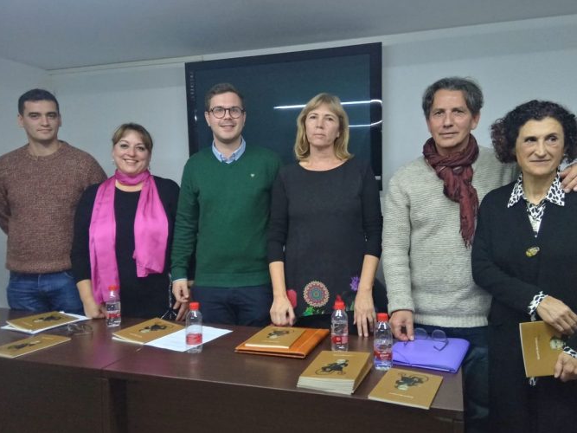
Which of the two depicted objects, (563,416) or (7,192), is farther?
(7,192)

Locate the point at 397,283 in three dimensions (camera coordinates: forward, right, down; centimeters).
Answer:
(177, 41, 25)

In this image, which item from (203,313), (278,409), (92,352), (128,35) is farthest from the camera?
(128,35)

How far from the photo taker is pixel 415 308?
181cm

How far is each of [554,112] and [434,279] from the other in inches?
27.2

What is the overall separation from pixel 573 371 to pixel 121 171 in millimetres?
1971

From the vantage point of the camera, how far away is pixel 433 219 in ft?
5.74

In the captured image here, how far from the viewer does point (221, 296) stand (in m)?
2.10

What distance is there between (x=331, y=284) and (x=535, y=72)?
2.11 meters

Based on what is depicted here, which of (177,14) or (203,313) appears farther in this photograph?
(177,14)

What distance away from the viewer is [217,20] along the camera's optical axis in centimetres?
283

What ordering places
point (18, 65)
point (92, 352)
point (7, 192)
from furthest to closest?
point (18, 65)
point (7, 192)
point (92, 352)

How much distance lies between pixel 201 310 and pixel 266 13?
1.70 metres

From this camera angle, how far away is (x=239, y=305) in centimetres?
212

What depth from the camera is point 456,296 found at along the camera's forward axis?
1.71 metres

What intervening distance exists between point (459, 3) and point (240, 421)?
2382 mm

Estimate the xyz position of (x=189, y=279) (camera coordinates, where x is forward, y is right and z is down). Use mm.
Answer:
(2269, -472, 298)

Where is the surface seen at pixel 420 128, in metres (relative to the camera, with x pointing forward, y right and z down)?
(3.24, 0.90, -0.60)

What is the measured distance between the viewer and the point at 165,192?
229 cm

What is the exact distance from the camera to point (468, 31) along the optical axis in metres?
3.06

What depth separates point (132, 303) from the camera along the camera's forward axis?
221 centimetres

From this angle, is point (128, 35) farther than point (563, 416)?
Yes

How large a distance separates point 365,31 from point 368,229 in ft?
5.68
